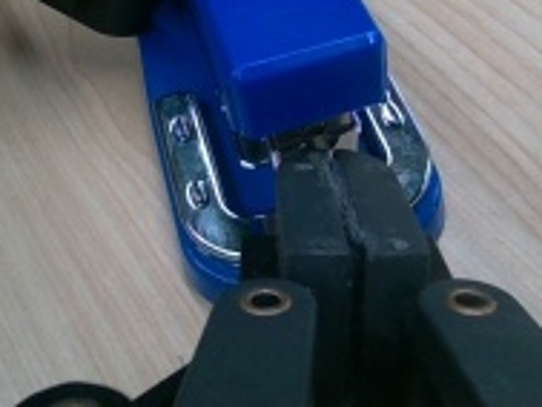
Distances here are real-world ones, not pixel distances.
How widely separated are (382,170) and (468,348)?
1.39 inches

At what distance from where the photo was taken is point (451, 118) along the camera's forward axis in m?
0.152

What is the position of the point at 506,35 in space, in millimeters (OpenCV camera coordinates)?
(63, -45, 165)

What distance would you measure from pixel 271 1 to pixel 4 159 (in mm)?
95

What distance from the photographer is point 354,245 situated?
0.258 feet

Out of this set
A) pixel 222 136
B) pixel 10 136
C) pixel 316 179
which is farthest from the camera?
pixel 10 136

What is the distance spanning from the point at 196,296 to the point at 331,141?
4.7 centimetres

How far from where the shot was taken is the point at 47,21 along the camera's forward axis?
183 mm

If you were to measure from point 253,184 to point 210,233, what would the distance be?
0.043 feet

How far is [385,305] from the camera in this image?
0.250 ft

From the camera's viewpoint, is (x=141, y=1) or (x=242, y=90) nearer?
(x=242, y=90)

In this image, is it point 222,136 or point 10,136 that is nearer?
point 222,136

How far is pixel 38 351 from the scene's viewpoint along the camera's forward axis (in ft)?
0.431

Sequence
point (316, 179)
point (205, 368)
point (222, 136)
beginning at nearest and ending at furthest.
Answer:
1. point (205, 368)
2. point (316, 179)
3. point (222, 136)

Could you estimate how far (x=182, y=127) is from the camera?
0.450 ft

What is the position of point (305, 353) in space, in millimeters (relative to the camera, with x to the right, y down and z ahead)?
(3, 15, 63)

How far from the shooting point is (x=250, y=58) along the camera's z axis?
0.104m

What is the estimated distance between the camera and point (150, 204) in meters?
0.147

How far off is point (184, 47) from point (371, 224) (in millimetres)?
88

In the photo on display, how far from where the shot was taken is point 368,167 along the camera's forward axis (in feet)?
0.307

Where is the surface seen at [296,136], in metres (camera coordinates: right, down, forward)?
(0.005, -0.012, 0.107)

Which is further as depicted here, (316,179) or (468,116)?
(468,116)

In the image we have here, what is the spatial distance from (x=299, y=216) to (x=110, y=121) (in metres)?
0.093
